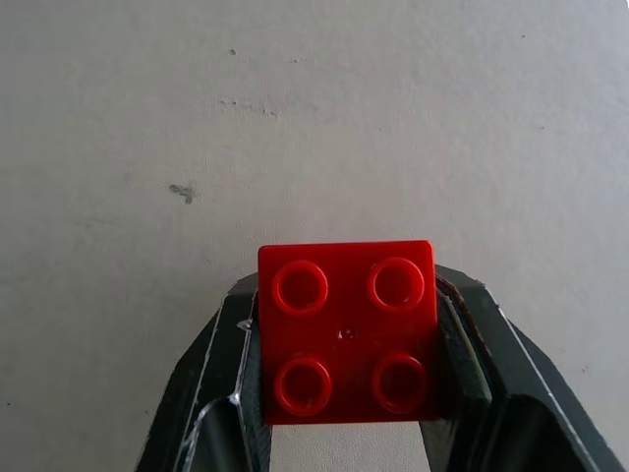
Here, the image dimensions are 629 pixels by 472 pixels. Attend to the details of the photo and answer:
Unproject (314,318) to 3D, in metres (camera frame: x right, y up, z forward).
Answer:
(0.001, -0.015, 0.069)

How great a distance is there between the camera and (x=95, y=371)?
0.10m

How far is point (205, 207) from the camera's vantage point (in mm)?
123

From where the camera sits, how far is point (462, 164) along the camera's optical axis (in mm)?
135

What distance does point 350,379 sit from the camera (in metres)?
0.07

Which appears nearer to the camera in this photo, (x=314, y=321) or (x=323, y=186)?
(x=314, y=321)

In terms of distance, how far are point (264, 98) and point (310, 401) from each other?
10.2 cm

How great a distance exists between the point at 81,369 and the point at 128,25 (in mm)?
115

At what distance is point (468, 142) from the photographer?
0.14 metres

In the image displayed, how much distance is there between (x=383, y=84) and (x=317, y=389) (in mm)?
111

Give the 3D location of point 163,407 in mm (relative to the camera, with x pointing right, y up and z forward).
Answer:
(-22, -26, 58)

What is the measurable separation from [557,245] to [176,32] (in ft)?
0.50

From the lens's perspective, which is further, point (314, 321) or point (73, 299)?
point (73, 299)

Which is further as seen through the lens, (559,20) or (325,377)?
(559,20)

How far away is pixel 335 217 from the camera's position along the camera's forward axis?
12.6 cm

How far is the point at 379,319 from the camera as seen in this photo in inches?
2.71

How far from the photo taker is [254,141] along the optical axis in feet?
0.42
